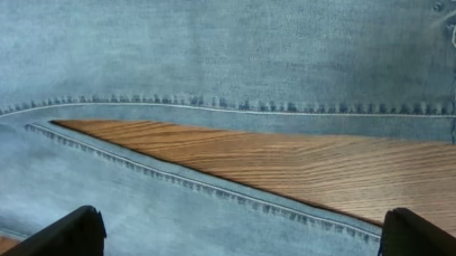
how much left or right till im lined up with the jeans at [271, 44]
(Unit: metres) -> Should be 0.025 m right.
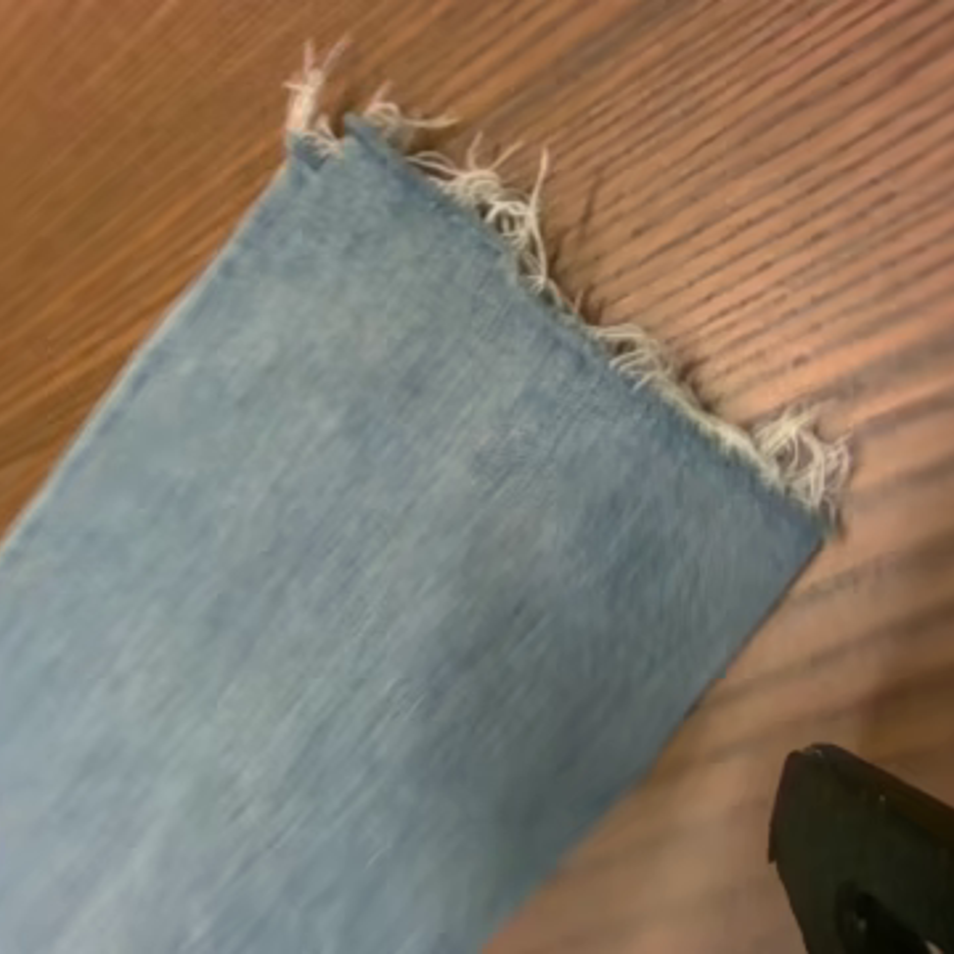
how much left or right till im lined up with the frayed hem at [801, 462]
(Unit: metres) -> Should be 0.073 m right.
